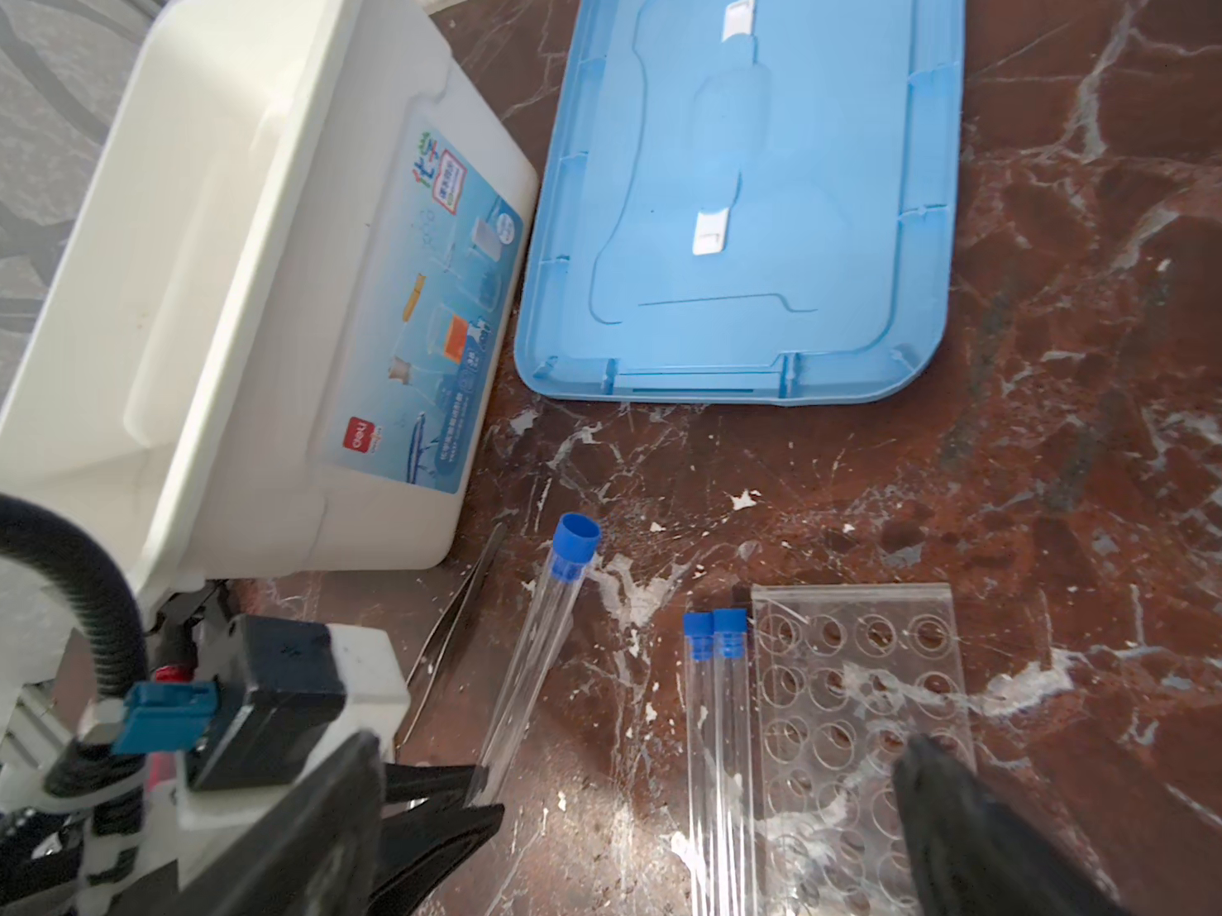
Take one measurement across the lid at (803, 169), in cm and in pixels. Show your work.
True size: about 25.4 cm
Edge pixels: (547, 161), (955, 175)
Size in pixels = sqrt((955 - 547)^2 + (175 - 161)^2) = 408 px
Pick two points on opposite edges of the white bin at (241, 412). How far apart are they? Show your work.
True size: about 26.9 cm
Edge pixels: (84, 203), (495, 363)
Size in pixels = sqrt((495 - 84)^2 + (363 - 203)^2) = 441 px
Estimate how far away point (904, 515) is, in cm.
25.1
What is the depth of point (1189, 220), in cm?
22.8
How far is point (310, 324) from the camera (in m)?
0.258
